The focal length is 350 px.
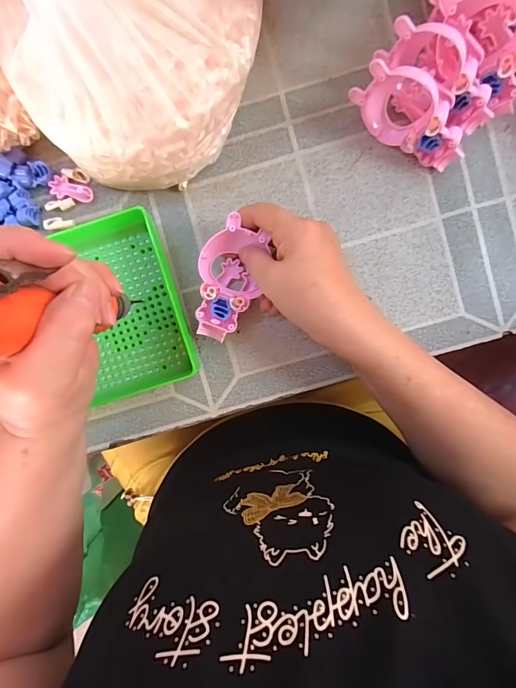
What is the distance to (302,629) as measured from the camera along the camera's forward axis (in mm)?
158

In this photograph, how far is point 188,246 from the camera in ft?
1.06

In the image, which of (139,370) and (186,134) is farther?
(139,370)

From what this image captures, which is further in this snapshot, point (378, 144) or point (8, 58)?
point (378, 144)

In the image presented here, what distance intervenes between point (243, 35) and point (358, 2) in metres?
0.13

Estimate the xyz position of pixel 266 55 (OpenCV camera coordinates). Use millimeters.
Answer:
(8, -260, 316)

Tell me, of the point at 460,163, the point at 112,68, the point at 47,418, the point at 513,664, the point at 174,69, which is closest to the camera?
the point at 513,664

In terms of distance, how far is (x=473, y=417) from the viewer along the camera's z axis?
0.26m

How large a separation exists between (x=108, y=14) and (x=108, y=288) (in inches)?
6.31

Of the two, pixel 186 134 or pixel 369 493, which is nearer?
pixel 369 493

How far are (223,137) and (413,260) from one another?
0.660 feet

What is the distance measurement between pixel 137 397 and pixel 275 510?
0.17 meters

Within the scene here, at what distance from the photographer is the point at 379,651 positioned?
0.15 m

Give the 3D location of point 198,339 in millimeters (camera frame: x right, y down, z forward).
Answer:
(-56, -4, 328)

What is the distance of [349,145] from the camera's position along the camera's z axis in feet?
1.03

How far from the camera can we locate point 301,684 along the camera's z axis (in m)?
0.14

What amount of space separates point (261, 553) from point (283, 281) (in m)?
0.17

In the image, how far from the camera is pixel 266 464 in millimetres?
293

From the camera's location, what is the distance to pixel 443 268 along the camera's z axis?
318mm

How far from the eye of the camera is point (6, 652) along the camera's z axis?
232mm

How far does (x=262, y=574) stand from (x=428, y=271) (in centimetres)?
27.7

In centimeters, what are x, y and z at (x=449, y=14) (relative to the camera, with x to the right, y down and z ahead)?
(14.2, -24.4, 25.9)

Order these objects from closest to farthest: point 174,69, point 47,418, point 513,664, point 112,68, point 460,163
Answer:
1. point 513,664
2. point 47,418
3. point 112,68
4. point 174,69
5. point 460,163
